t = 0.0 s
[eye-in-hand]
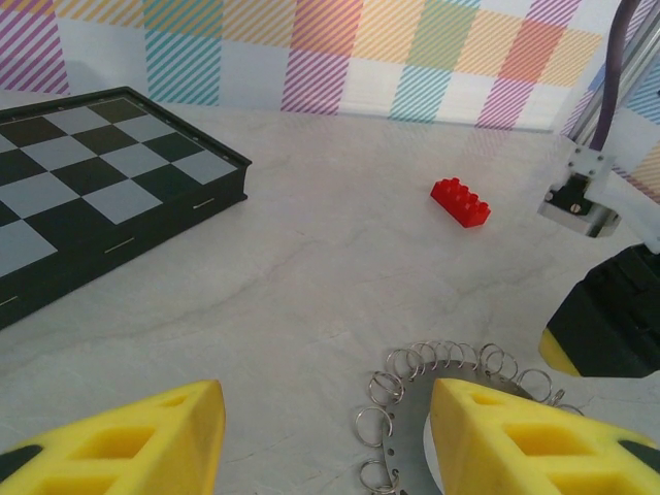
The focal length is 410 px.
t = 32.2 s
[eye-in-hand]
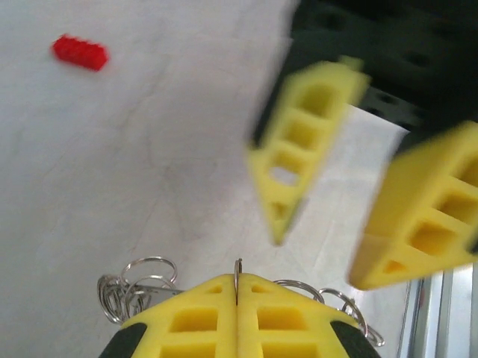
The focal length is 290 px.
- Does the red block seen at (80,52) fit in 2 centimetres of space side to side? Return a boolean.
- false
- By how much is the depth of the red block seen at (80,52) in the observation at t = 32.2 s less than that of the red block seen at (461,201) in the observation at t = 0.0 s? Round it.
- 7 centimetres
